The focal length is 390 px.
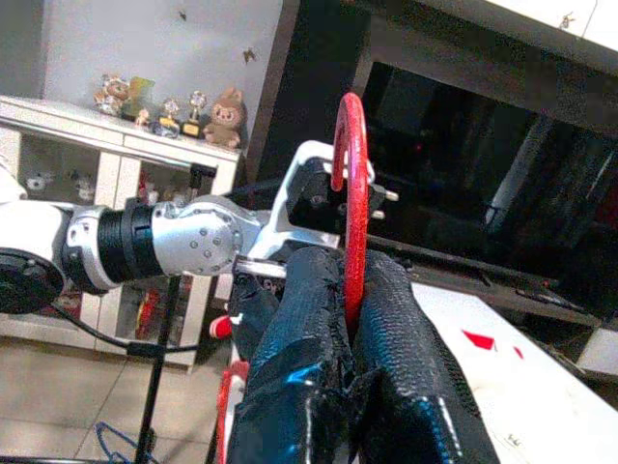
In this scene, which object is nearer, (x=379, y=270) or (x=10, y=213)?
(x=379, y=270)

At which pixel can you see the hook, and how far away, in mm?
[350,208], 68 mm

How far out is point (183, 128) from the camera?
1.284m

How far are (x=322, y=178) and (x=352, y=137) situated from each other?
13.6cm

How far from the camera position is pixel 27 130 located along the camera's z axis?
3.351 ft

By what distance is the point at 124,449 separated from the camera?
3.414 ft

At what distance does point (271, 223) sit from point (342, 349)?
189 millimetres

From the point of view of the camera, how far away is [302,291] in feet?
0.231

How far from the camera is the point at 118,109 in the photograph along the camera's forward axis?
127.2 cm

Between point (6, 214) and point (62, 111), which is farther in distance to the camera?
point (62, 111)

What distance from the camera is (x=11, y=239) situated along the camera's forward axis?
26.6 cm

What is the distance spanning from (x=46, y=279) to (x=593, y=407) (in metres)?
0.837

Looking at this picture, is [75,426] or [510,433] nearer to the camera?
[510,433]

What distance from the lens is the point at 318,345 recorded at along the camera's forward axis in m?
0.060

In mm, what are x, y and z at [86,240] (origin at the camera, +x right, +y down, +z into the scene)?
(-161, 8, 281)

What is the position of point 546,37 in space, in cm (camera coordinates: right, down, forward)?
(66.9, -54.0, 108.1)

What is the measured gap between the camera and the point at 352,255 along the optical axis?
0.232 feet

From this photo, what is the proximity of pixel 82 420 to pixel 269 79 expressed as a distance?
1.142 m
